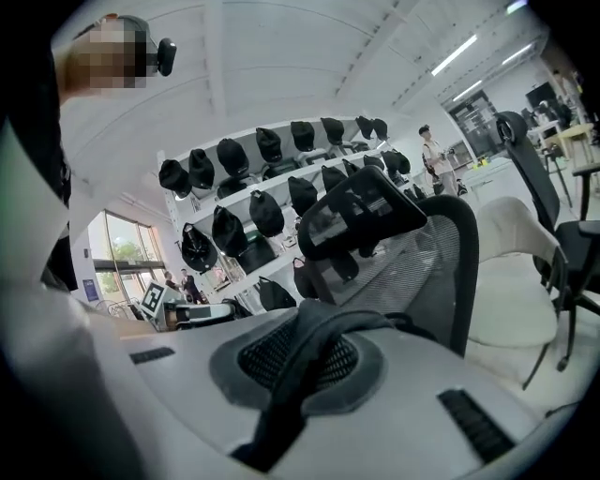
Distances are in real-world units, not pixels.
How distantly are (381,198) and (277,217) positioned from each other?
1.706ft

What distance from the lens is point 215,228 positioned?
2.003 feet

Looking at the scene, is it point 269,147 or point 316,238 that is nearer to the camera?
point 316,238

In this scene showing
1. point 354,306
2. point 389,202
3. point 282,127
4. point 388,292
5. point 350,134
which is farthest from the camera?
point 350,134

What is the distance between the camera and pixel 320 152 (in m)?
1.092

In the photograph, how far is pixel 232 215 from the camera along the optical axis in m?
0.635

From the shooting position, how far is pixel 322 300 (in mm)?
531

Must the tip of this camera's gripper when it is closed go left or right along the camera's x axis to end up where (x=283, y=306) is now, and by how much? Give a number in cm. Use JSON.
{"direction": "left", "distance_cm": 8.0}

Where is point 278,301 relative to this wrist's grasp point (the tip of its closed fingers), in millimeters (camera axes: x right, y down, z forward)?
(-99, 220, 488)

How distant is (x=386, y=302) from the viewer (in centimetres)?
33.9

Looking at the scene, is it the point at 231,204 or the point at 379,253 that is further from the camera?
the point at 231,204

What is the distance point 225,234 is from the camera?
0.622 metres

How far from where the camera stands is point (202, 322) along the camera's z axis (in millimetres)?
195

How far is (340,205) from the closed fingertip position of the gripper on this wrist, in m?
0.309

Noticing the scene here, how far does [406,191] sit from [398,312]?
129.0cm

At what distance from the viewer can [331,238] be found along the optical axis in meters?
0.407

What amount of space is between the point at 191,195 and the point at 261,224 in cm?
90.5

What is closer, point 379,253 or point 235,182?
point 379,253

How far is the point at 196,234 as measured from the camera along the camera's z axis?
0.599 m

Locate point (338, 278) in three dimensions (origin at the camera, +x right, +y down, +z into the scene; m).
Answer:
(0.122, 0.132, 0.461)

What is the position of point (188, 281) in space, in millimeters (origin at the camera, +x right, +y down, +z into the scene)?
(-3772, 1386, 3850)

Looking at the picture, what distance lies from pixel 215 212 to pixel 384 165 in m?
1.364

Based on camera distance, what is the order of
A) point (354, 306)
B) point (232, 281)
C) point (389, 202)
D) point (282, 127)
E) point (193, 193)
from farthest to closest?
1. point (193, 193)
2. point (282, 127)
3. point (232, 281)
4. point (354, 306)
5. point (389, 202)

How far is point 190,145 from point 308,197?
1.771 metres

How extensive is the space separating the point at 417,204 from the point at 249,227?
1130mm

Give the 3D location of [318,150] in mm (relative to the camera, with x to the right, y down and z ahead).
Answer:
(132, -764, 1087)

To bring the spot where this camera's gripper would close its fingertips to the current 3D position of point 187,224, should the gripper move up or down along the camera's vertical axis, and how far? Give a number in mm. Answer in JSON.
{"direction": "up", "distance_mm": 130}
